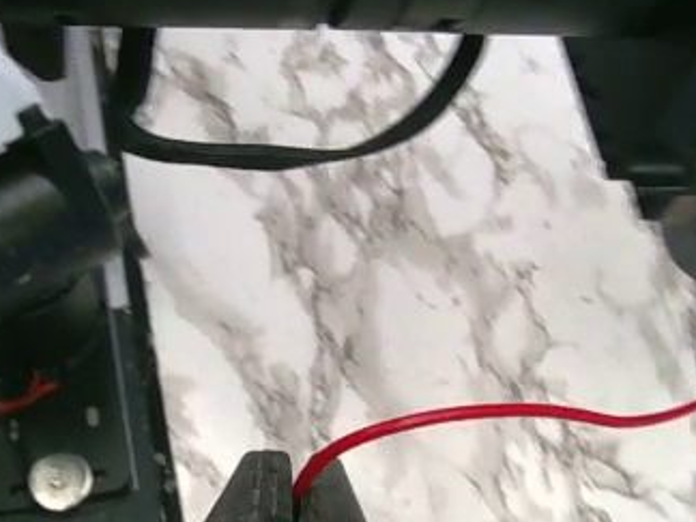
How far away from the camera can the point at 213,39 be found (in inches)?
25.15

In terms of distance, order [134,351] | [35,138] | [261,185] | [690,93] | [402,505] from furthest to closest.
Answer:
[261,185]
[134,351]
[402,505]
[35,138]
[690,93]

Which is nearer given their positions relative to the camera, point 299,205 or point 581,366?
point 581,366

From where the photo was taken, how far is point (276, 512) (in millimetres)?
110

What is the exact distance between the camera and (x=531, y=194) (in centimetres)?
57.5

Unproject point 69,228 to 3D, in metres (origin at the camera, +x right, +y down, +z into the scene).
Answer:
(-0.114, -0.013, 0.383)

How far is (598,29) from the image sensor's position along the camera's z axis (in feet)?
0.50

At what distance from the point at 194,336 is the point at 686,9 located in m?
0.38

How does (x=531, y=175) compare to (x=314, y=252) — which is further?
(x=531, y=175)

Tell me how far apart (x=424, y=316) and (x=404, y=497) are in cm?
10.8

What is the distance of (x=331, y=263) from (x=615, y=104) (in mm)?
367

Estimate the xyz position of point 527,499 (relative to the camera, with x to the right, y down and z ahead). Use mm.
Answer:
(89, 119, 456)

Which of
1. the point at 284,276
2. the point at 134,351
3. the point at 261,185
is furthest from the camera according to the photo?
the point at 261,185

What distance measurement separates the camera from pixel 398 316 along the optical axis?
51.6 centimetres

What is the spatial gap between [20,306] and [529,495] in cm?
25.7

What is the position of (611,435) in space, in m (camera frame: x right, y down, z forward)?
(0.137, 0.091, 0.481)

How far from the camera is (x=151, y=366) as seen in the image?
19.20 inches

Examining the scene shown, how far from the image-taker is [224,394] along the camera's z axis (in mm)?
481

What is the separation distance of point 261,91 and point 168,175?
0.09 m

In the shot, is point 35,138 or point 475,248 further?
point 475,248

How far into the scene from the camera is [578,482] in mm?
463

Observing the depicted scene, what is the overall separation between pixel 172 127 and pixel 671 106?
46.4 cm

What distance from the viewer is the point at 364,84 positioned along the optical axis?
0.62 m
